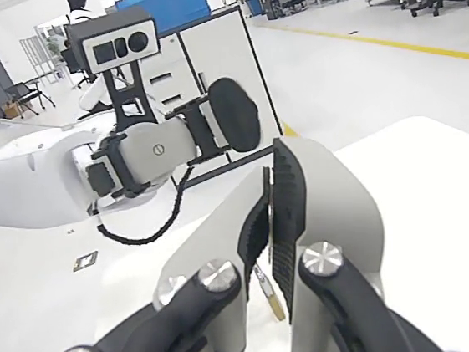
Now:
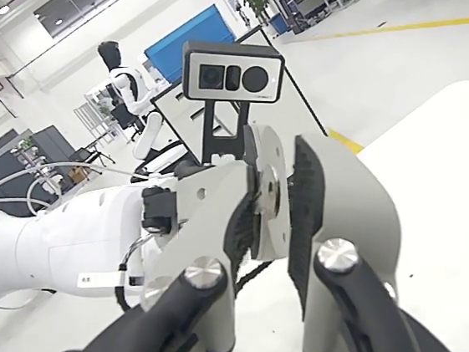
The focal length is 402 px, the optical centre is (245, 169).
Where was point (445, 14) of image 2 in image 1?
[412, 39]
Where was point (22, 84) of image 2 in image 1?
out of view
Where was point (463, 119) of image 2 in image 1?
[419, 149]
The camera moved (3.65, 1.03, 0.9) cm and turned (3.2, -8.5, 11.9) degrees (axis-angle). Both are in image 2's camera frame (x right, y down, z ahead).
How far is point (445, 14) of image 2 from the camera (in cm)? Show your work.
Match in image 1: (412, 39)
Lens distortion: small
Corrected for the turn = (412, 39) rotated by (-3.2, 8.5, -11.9) degrees = (452, 16)
Shift in x = 452 − 445 = 7 px, too small to triangulate
Estimated depth ≈ 340.0 cm
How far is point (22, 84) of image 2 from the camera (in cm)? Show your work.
Match in image 1: out of view, so can't triangulate
Estimated depth ≈ 605.8 cm
